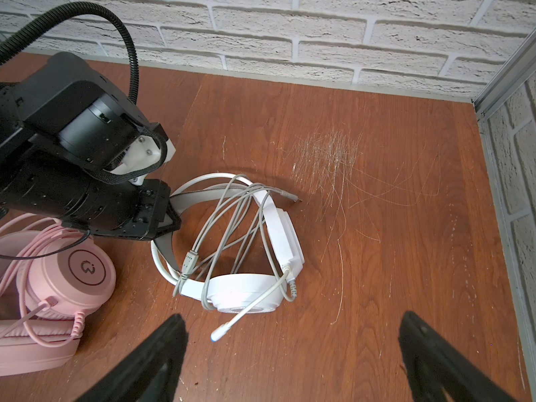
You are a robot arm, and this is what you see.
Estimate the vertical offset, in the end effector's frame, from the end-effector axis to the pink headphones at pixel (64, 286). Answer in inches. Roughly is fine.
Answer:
Down 5 in.
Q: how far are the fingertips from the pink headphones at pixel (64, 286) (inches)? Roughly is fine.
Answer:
About 13 in.
